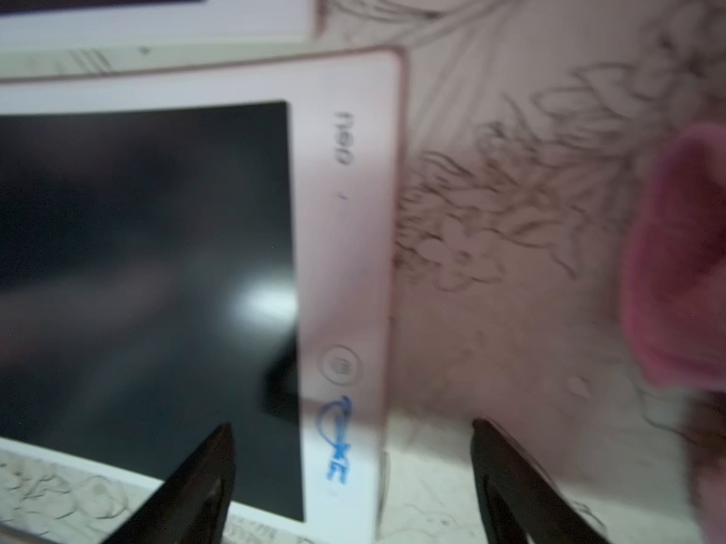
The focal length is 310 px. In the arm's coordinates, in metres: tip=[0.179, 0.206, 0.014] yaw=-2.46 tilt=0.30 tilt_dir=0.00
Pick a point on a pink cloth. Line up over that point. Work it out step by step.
Pink cloth: at (708, 269)
Spot straight below the gripper: (360, 416)
Gap right in the image ~ 0.079 m
Gap up in the image ~ 0.057 m
Image right, in the arm's axes = (cos(yaw), sin(yaw)) = (cos(-2.46), sin(-2.46)) = (-0.777, -0.630)
Image up, in the arm's axes = (-sin(yaw), cos(yaw)) = (0.630, -0.777)
Move = gap right * image right + gap up * image up = 0.079 * (-0.777, -0.630) + 0.057 * (0.630, -0.777) = (-0.025, -0.094) m
Target = tip + move = (0.179, 0.206) + (-0.025, -0.094) = (0.154, 0.112) m
Length of the move = sqrt((-0.025)**2 + (-0.094)**2) = 0.097 m
Lined up before moving (within 0.02 m)? 0.097 >= 0.02, so no
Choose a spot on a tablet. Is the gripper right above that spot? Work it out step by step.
Tablet: at (157, 220)
Spot straight below the gripper: (360, 416)
Gap right in the image ~ -0.068 m
Gap up in the image ~ 0.060 m
Image right, in the arm's axes = (cos(yaw), sin(yaw)) = (cos(-2.46), sin(-2.46)) = (-0.777, -0.630)
Image up, in the arm's axes = (-sin(yaw), cos(yaw)) = (0.630, -0.777)
Move = gap right * image right + gap up * image up = -0.068 * (-0.777, -0.630) + 0.060 * (0.630, -0.777) = (0.091, -0.004) m
Target = tip + move = (0.179, 0.206) + (0.091, -0.004) = (0.270, 0.202) m
Length of the move = sqrt(0.091**2 + (-0.004)**2) = 0.091 m
Lined up (within 0.02 m)? 0.091 >= 0.02, so no
